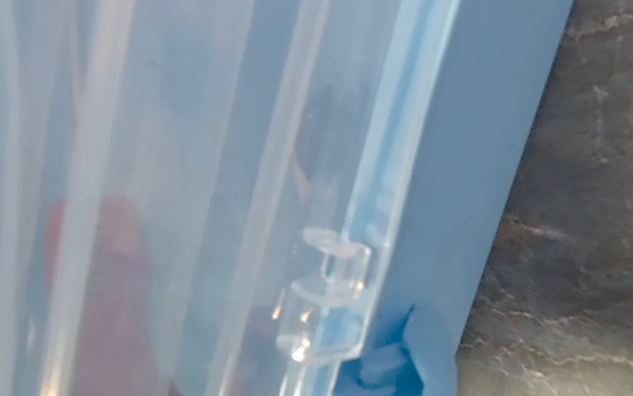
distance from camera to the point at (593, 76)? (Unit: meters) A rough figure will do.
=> ~0.13 meters
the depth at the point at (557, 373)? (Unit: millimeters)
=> ~131 millimeters
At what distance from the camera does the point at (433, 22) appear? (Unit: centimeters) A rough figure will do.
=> ~8 centimeters
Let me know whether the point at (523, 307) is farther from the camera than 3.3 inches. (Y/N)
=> Y
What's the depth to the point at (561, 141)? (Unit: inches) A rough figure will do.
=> ~5 inches
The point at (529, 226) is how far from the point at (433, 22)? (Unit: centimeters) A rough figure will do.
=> ~8 centimeters
